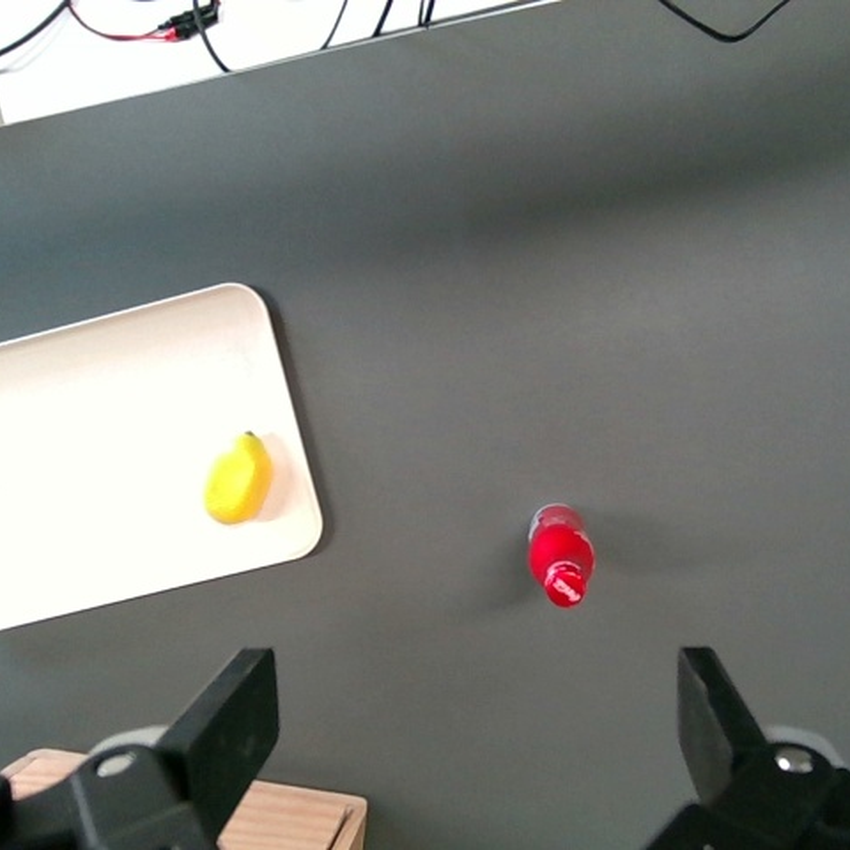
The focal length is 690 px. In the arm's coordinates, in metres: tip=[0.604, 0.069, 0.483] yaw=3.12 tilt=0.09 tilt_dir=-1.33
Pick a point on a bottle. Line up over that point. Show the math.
Bottle: pixel (562, 556)
Spot straight below the gripper: (519, 462)
Error right in the image ≈ 0.033 m
Error up in the image ≈ -0.057 m
Image right, in the arm's axes = (cos(yaw), sin(yaw)) = (cos(3.12), sin(3.12)) = (-1.000, 0.022)
Image up, in the arm's axes = (-sin(yaw), cos(yaw)) = (-0.022, -1.000)
Move = error right × image right + error up × image up = 0.033 × (-1.000, 0.022) + (-0.057) × (-0.022, -1.000) = (-0.032, 0.058) m
New position = tip + move = (0.604, 0.069) + (-0.032, 0.058) = (0.572, 0.127) m
Length of the move = √((-0.032)² + 0.058²) = 0.066 m
Lined up already (within 0.02 m)? 0.066 ≥ 0.02, so no
